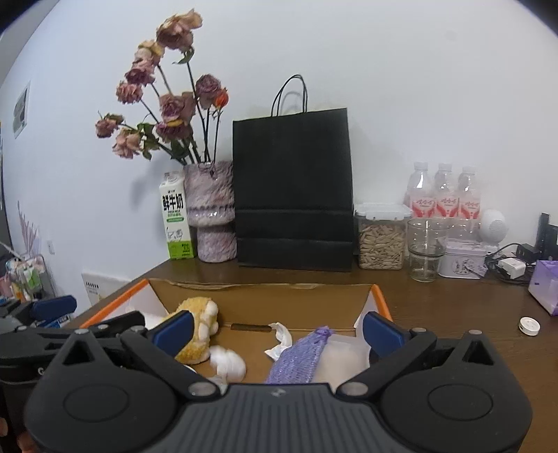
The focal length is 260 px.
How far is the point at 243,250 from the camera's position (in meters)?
0.58

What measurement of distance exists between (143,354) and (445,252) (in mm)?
525

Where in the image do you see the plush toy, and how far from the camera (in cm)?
[201,328], 27.6 cm

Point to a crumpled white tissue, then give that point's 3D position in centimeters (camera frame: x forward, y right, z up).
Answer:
(281, 340), at (29.4, 0.2, -10.4)

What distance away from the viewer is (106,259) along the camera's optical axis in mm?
936

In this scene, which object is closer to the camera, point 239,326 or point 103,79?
point 239,326

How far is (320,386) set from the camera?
0.06m

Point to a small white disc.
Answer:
[529, 326]

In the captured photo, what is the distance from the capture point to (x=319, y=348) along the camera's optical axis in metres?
0.20

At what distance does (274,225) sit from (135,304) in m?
0.32

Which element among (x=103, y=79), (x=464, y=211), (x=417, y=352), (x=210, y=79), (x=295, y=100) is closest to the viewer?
(x=417, y=352)

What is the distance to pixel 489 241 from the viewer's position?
17.99 inches

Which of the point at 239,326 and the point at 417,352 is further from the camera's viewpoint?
the point at 239,326

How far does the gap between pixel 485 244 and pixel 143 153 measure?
0.82 metres

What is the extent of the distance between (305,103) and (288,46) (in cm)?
17.2

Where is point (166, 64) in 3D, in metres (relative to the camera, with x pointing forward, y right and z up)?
(0.591, -0.349, 0.580)

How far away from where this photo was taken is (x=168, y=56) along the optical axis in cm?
57.9

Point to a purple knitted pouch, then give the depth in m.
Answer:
[300,359], 0.210 m

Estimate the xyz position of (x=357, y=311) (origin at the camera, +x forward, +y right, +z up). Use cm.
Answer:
(31.9, 10.1, -7.7)

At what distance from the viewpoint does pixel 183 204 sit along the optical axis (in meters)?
0.62

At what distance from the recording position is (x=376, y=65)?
459 mm
